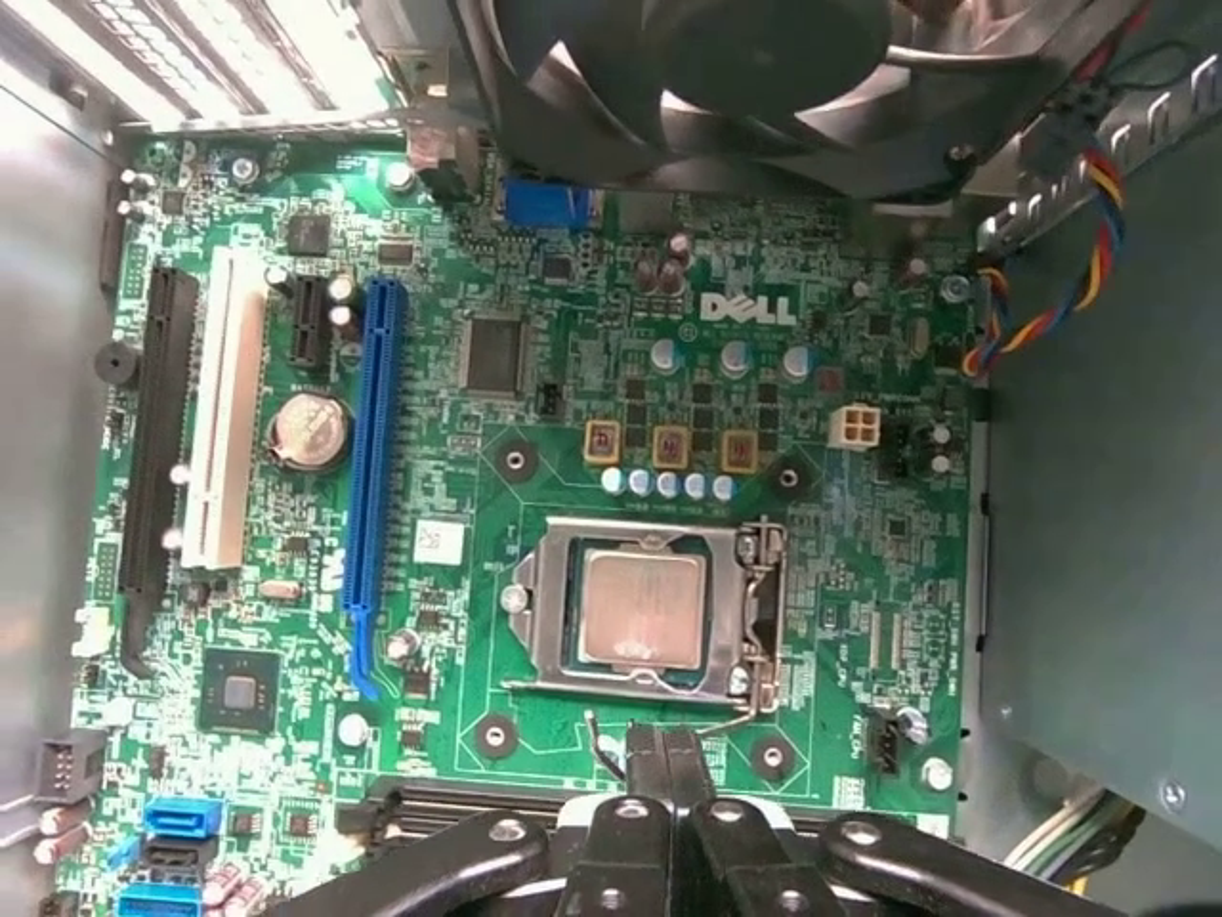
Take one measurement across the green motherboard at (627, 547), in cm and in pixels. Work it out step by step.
Real size ≈ 24.2 cm
Edge pixels: (95, 523), (966, 563)
Size in pixels = √((966 − 95)² + (563 − 523)²) = 872 px
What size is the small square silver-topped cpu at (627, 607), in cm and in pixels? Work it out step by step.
Real size ≈ 3.3 cm
Edge pixels: (580, 605), (704, 611)
Size in pixels = √((704 − 580)² + (611 − 605)²) = 124 px
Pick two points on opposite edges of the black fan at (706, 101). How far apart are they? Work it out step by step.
Real size ≈ 9.2 cm
Edge pixels: (484, 101), (1045, 101)
Size in pixels = 1045 − 484 = 561 px
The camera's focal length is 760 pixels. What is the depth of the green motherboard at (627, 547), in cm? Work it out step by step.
Distance from the camera = focal length × real size / size in pixels = 760 × 24.2 / 872 = 21.1 cm
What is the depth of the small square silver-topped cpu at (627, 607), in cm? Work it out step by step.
Distance from the camera = focal length × real size / size in pixels = 760 × 3.3 / 124 = 20.2 cm
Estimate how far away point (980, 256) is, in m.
0.207
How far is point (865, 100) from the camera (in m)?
0.146
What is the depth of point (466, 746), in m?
0.204
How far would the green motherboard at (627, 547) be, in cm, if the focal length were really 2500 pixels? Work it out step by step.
Distance from the camera = focal length × real size / size in pixels = 2500 × 24.2 / 872 = 69.4 cm
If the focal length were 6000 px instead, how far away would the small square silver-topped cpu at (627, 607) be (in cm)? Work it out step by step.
Distance from the camera = focal length × real size / size in pixels = 6000 × 3.3 / 124 = 159.7 cm
